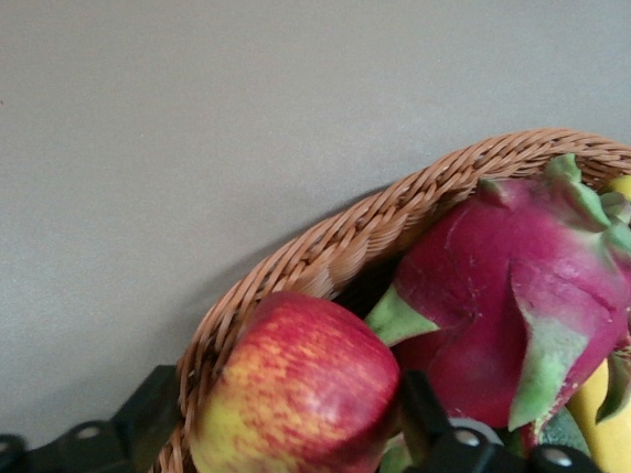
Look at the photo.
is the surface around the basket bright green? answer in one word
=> no
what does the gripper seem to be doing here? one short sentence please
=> it seems to be picking up or placing an apple at a fruit basket.
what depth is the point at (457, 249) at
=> 183 millimeters
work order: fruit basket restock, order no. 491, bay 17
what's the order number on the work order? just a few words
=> order no. 491
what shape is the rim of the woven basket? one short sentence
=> the rim is curved, like part of a circle or oval.
